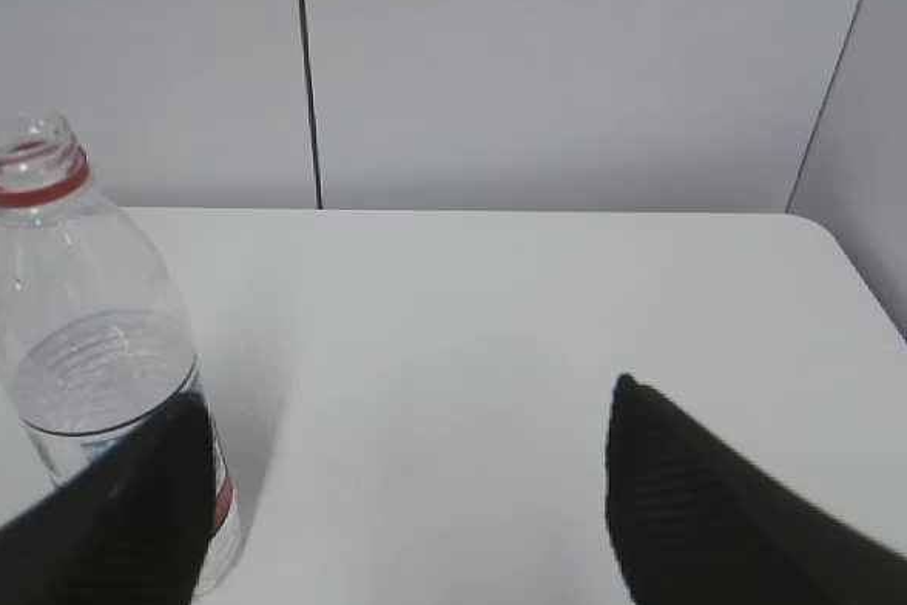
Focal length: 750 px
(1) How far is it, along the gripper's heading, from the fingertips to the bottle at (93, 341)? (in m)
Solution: ~0.119 meters
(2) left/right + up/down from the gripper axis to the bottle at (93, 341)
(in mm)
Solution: 101 millimeters left, then 48 millimeters down
